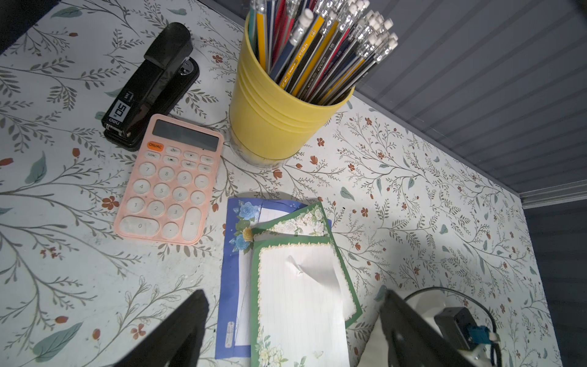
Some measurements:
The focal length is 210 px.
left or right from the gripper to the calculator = Left
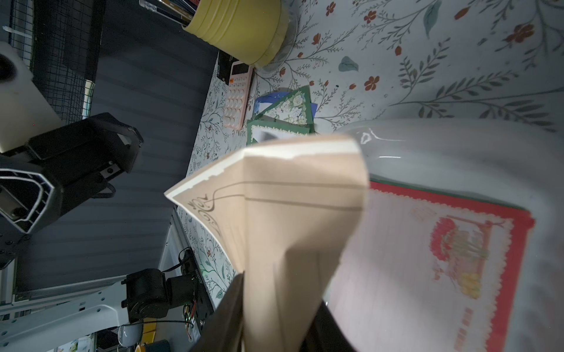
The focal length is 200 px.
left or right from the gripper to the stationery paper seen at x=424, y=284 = Right
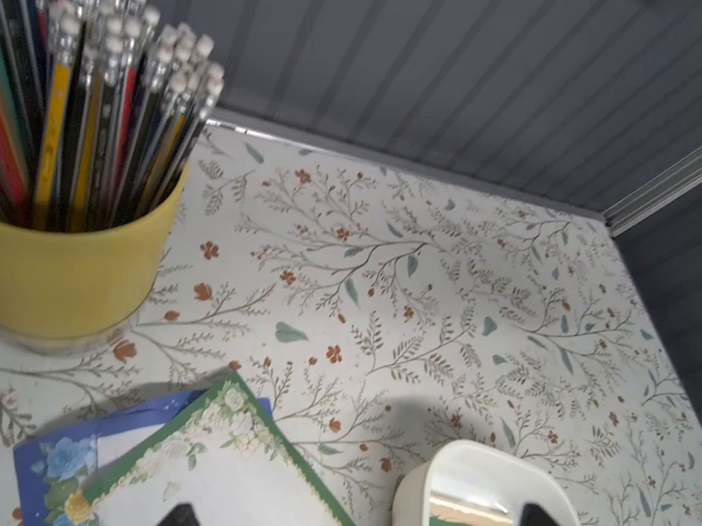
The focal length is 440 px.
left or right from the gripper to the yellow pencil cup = Left
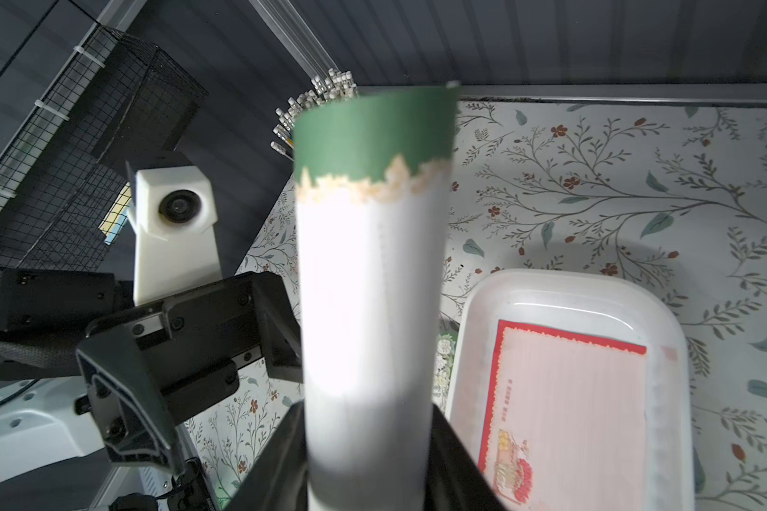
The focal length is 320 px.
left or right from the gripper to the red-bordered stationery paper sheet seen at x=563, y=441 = Right
